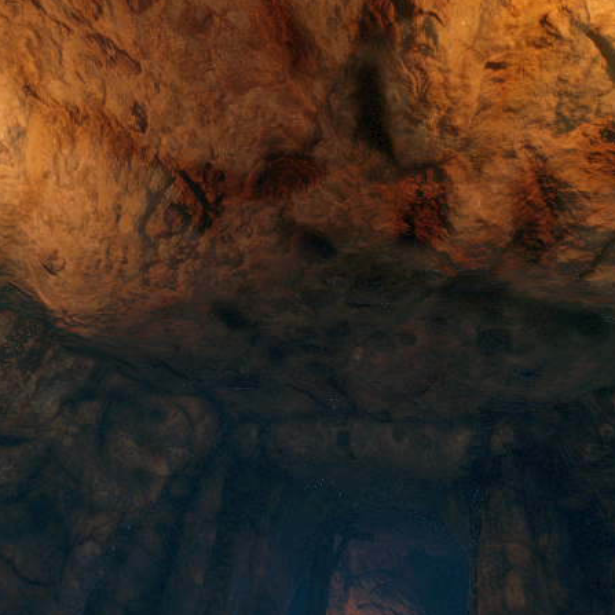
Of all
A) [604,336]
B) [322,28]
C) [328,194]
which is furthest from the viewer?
[604,336]

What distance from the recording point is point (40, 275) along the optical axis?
627 cm

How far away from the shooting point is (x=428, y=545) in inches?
580

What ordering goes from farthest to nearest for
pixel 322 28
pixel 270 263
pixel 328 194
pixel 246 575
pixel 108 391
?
1. pixel 246 575
2. pixel 108 391
3. pixel 270 263
4. pixel 328 194
5. pixel 322 28

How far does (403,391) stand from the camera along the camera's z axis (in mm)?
8389

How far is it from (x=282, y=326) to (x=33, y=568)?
6.21 meters

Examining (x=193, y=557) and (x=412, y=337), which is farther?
(x=193, y=557)

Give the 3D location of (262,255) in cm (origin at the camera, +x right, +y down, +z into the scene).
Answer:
(-57, -67, 551)

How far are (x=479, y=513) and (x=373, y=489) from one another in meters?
3.15

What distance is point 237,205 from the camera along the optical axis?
5.18 meters

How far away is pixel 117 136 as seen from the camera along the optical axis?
4917 millimetres

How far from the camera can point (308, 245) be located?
5.21m

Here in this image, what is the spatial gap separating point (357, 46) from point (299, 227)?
2.04m

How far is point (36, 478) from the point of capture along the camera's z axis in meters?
8.53

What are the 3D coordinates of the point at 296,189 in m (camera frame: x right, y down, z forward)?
(-0.12, -1.27, 4.62)

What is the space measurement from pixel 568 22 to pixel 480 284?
122 inches

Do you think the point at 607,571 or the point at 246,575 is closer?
the point at 607,571

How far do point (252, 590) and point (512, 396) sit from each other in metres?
7.62

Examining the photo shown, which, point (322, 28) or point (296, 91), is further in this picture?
point (296, 91)

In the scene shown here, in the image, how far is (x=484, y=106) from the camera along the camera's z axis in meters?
3.52

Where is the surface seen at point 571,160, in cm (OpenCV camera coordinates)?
(236, -133, 388)

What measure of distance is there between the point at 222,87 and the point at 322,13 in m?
1.15

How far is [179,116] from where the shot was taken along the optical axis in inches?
172
